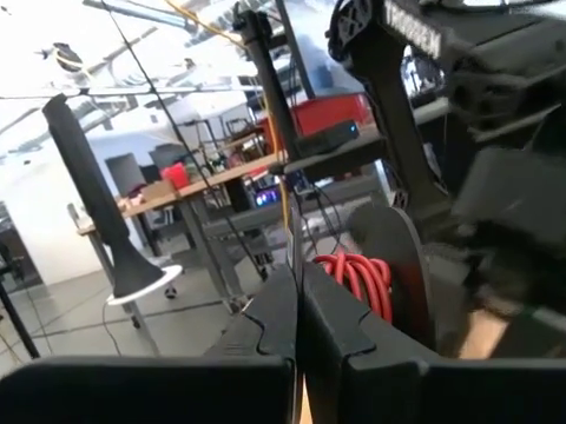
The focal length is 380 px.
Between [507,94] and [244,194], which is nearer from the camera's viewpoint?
[507,94]

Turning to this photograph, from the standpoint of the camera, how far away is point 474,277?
20.5 centimetres

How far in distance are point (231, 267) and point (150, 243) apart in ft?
3.83

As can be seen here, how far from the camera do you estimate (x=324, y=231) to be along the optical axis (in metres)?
2.24

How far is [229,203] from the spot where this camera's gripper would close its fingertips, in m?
2.77

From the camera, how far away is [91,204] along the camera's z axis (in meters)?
1.73

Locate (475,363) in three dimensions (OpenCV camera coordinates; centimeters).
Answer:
(1.8, 1.4, 3.6)

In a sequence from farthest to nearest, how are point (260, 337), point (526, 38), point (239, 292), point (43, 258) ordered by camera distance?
point (43, 258) > point (239, 292) > point (526, 38) > point (260, 337)

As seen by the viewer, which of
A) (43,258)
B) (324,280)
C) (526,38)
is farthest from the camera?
(43,258)

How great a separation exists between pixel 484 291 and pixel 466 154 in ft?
2.42

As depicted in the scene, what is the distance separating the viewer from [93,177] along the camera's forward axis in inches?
67.74

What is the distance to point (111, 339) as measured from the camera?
2988mm

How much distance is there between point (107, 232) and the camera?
1.75 metres

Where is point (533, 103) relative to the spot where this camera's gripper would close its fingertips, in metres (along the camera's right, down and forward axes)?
(0.132, -0.079, 0.104)

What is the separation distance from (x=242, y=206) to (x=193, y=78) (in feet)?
10.09

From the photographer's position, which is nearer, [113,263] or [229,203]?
[113,263]

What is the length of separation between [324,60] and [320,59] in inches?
0.87

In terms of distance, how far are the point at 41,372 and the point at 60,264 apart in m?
5.96

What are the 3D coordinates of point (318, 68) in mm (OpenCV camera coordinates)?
(81, -328, 881)

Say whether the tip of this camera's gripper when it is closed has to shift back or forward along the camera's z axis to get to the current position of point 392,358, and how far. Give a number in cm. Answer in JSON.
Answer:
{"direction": "back", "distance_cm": 5.3}

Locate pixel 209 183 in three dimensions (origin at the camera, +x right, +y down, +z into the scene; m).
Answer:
(-0.477, -0.185, 2.444)

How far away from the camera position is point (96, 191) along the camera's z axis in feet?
5.65

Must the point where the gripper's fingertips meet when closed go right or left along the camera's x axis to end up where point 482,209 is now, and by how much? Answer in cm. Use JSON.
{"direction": "right", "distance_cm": 8.3}

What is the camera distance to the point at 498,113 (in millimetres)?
227

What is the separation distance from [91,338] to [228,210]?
66.17 inches

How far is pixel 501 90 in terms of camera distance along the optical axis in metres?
0.22

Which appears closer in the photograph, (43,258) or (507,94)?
(507,94)
